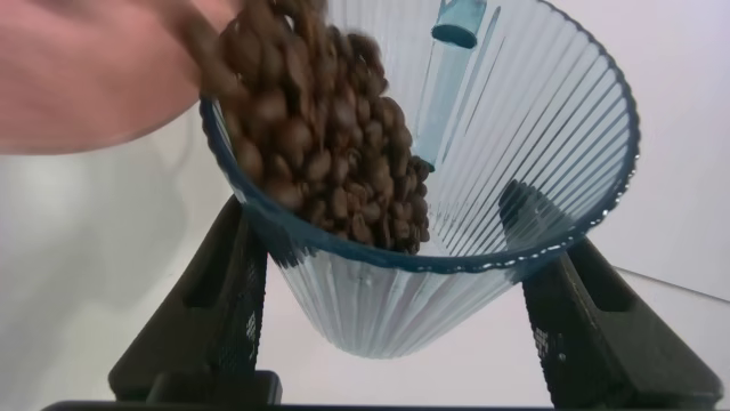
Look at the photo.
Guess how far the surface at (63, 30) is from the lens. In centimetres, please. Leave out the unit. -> 10.1
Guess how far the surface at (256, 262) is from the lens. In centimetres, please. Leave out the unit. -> 9.8
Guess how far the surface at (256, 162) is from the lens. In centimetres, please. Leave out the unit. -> 9.3
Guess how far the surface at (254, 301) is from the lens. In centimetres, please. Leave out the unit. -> 9.6
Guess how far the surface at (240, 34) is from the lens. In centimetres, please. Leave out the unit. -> 8.9
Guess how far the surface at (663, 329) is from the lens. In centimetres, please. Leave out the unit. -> 7.3
